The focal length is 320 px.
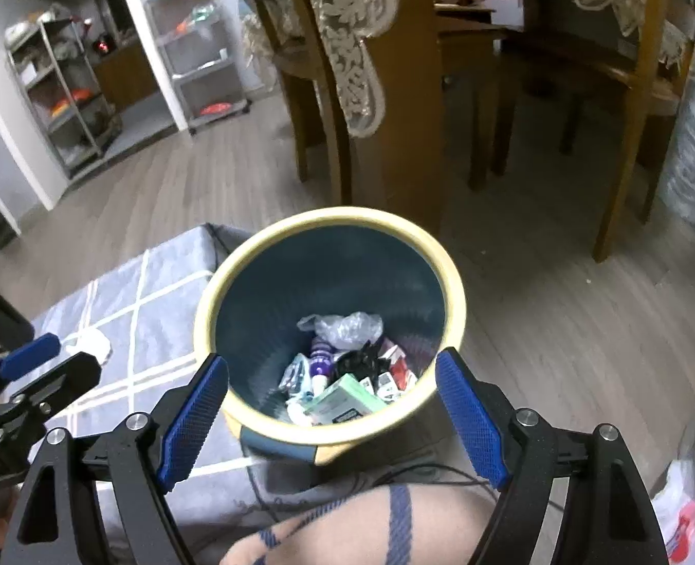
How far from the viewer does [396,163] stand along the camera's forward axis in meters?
0.38

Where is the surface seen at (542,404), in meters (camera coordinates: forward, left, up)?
(0.421, -0.321, -0.202)

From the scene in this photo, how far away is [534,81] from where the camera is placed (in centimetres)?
108.7

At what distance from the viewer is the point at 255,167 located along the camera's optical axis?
1009 millimetres

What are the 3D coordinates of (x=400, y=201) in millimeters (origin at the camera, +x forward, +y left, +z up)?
(433, -76, 114)

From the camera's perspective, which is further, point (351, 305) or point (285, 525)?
point (351, 305)

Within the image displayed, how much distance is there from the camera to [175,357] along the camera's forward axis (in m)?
0.31

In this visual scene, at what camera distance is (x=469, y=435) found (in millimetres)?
87

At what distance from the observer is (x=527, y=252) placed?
61.5 cm

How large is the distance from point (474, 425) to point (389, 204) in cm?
38.3

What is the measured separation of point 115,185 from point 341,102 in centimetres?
148.7

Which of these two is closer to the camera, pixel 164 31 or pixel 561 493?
pixel 561 493

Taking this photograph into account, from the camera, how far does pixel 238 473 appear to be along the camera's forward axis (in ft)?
0.75

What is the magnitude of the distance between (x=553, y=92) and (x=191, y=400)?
1758mm

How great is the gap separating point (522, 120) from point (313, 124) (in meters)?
0.81

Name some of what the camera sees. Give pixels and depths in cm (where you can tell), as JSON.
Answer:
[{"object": "green box", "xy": [346, 398], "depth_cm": 32.4}, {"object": "clear plastic bag", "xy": [346, 326]}, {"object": "grey checked cushion", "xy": [127, 292], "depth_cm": 39.2}, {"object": "crumpled white tissue", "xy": [93, 344], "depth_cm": 32.9}]

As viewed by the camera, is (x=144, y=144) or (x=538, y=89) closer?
(x=538, y=89)

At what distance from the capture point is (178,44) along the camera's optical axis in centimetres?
110.3
